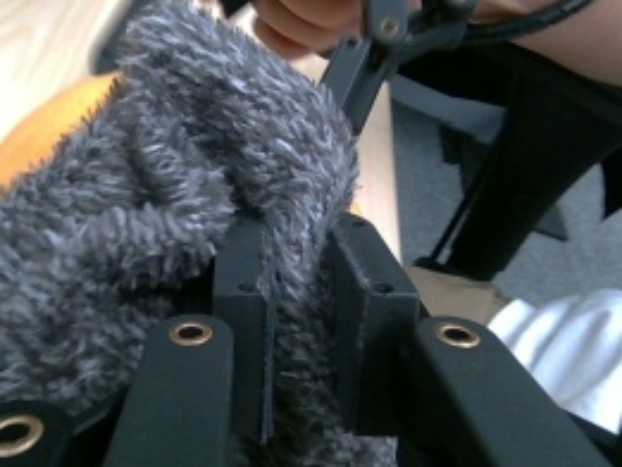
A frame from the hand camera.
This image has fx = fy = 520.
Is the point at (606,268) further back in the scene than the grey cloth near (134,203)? Yep.
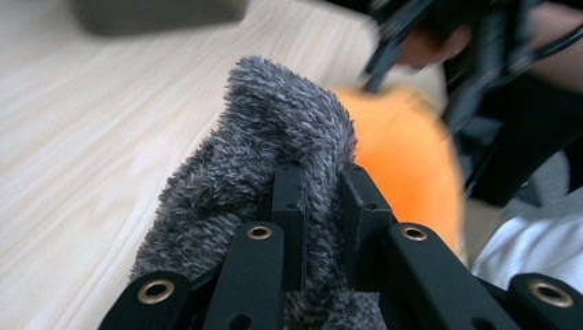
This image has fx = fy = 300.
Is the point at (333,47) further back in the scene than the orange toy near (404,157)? Yep.
